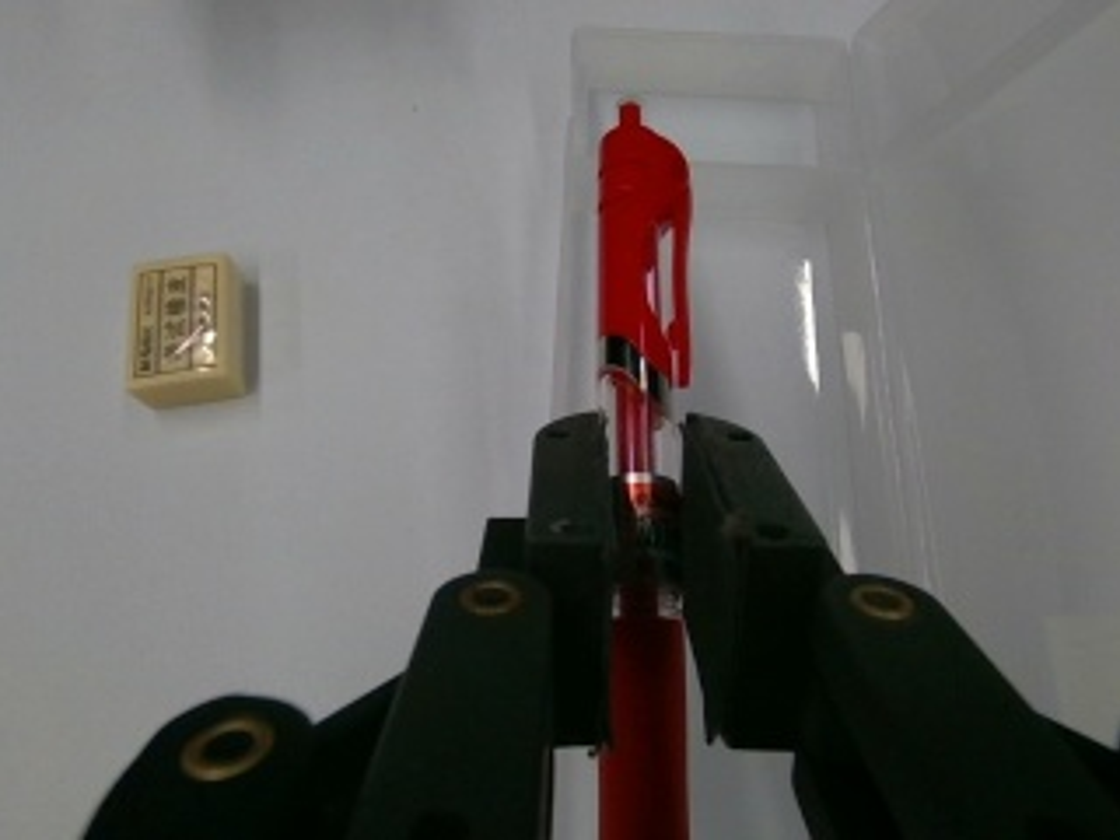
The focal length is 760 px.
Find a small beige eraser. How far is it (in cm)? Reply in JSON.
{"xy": [183, 369], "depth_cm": 16.7}
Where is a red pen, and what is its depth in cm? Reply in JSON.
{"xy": [642, 162], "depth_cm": 11.8}
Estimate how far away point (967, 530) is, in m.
0.169
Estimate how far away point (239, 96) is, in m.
0.212
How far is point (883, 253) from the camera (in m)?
0.196
